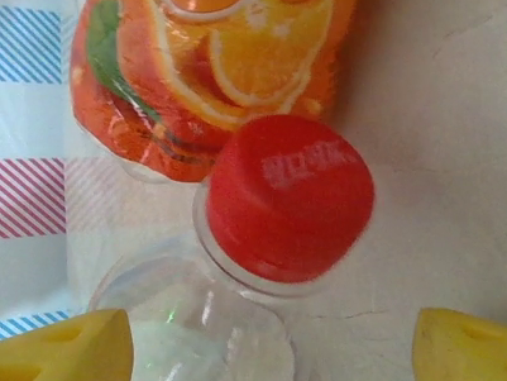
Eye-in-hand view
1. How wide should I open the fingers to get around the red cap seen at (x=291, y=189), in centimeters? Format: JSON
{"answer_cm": 2.8}
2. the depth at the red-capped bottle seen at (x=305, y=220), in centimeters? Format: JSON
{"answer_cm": 8.4}
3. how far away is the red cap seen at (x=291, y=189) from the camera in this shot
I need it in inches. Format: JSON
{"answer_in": 3.3}
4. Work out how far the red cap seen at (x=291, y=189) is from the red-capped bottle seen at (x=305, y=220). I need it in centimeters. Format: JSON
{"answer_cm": 0.6}
